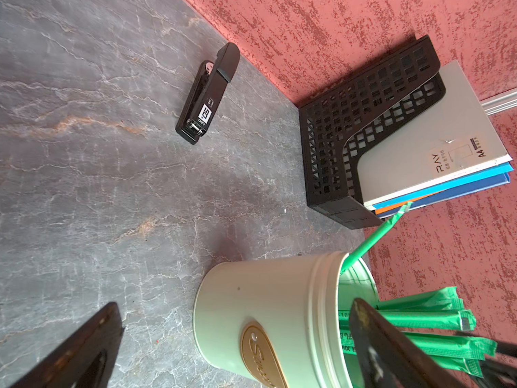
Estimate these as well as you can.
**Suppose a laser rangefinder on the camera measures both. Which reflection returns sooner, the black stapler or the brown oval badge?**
The brown oval badge

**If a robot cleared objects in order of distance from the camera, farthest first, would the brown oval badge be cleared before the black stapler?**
No

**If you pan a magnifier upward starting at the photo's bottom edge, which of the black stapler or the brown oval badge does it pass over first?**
The brown oval badge

